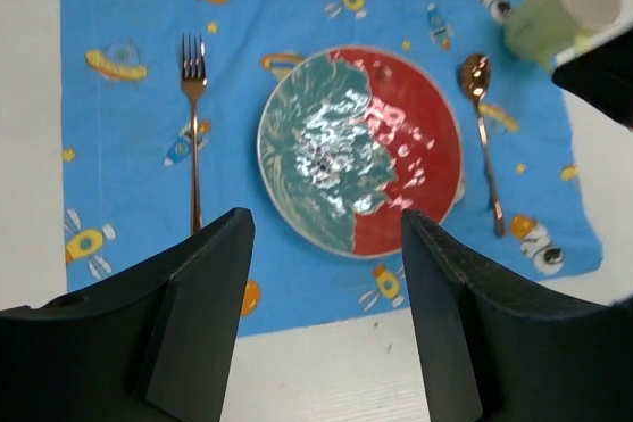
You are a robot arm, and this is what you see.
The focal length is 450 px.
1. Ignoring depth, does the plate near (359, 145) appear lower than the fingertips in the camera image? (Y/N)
N
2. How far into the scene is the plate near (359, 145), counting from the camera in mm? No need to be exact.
460 mm
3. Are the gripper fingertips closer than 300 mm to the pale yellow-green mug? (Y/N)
N
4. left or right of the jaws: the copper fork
left
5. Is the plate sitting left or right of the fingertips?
right
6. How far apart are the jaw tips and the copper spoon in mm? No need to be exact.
406 mm
